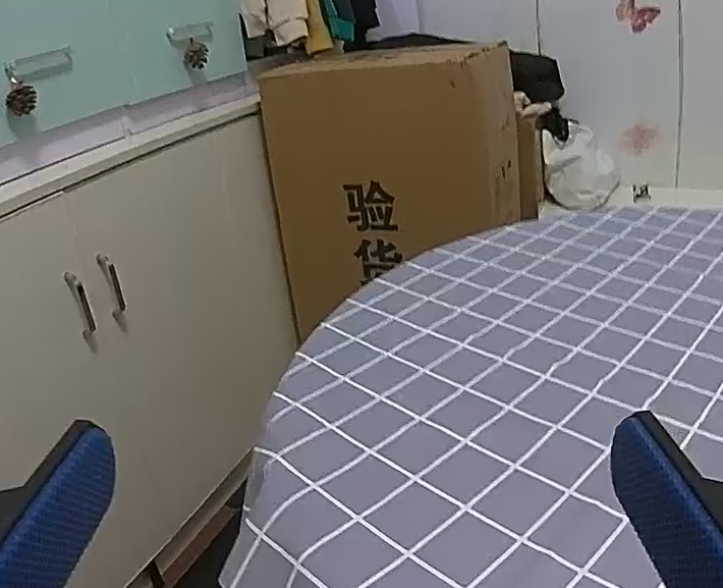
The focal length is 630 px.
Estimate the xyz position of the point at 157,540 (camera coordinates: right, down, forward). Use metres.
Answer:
(-0.368, 0.452, 1.038)

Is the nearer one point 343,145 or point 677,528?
point 677,528

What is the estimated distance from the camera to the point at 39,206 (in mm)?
771

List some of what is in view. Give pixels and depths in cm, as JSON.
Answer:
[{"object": "checked tablecloth", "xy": [615, 390], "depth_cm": 34.0}]

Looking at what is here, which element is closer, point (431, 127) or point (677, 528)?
point (677, 528)

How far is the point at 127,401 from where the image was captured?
37.89 inches

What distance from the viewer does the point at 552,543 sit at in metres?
0.249

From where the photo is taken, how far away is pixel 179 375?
3.541 ft

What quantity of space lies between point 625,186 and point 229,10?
3.666ft

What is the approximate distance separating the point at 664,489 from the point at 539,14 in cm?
168.0

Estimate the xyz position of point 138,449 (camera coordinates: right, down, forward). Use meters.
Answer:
(-0.372, 0.266, 0.990)

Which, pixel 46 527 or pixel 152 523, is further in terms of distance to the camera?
pixel 152 523

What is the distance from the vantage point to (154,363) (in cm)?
101.3

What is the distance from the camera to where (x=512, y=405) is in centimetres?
34.4

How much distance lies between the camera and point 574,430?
0.315 metres

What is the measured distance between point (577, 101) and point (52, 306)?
1392 millimetres

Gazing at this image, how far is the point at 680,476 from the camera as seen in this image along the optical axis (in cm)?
8.7

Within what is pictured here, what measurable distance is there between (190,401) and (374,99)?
637 mm
